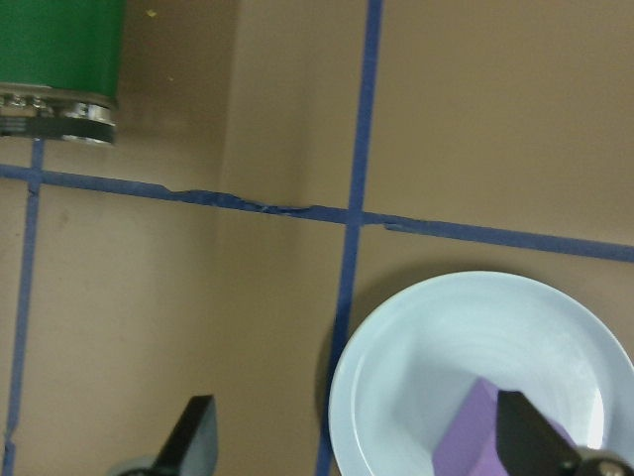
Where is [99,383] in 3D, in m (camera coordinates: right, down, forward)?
(-0.164, 0.108, 0.339)

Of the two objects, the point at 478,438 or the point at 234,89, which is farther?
the point at 234,89

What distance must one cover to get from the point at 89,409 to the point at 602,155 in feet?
1.30

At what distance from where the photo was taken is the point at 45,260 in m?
0.34

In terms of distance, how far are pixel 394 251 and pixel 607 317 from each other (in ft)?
0.46

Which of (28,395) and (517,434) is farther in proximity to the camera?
(28,395)

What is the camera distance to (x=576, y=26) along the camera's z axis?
286 millimetres

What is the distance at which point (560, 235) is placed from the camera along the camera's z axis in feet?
0.95

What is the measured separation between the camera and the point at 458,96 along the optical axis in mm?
298

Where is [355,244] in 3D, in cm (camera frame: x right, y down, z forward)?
(2.3, 0.5, 31.0)

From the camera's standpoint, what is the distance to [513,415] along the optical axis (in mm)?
132

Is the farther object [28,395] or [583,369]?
[28,395]

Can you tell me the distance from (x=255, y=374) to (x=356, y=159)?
0.538 ft

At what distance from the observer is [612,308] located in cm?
28.7

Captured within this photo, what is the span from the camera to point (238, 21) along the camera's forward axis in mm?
320

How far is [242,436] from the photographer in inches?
12.68

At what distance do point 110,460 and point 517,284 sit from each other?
0.32 m

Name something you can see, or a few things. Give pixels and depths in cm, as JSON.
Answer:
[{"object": "pale blue plate", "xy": [472, 375], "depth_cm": 29.4}]
